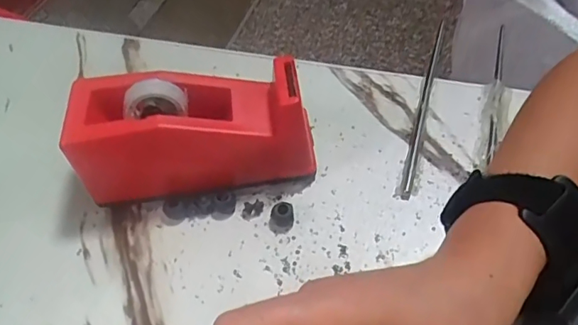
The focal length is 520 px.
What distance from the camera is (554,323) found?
0.782 ft

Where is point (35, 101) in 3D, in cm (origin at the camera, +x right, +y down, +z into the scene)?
(-20.5, -4.9, 41.8)

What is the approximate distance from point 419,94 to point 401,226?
113mm

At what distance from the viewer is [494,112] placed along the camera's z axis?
1.210 ft

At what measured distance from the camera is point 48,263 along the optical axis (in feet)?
1.08

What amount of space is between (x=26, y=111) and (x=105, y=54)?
0.08m

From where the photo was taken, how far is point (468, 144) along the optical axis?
1.179ft

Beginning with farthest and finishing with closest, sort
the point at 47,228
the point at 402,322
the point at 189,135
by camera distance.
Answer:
the point at 47,228 → the point at 189,135 → the point at 402,322

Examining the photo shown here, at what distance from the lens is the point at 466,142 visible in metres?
0.36

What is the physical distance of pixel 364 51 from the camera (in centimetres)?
142.6

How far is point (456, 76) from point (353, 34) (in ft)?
2.21

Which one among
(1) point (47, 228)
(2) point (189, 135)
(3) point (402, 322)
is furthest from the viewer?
(1) point (47, 228)

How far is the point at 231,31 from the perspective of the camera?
1.59 meters

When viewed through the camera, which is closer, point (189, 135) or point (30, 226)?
point (189, 135)

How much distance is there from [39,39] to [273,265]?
1.064ft

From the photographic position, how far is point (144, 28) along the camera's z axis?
1376 millimetres

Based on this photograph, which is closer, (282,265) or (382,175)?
(282,265)

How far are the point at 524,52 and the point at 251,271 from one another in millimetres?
419

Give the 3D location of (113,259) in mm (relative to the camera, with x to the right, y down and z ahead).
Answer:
(-111, 61, 327)

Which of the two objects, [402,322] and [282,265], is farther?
[282,265]

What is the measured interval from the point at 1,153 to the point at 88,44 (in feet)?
0.41

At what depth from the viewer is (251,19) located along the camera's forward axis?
4.877ft

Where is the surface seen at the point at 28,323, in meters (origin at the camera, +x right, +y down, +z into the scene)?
(-0.155, 0.096, 0.306)
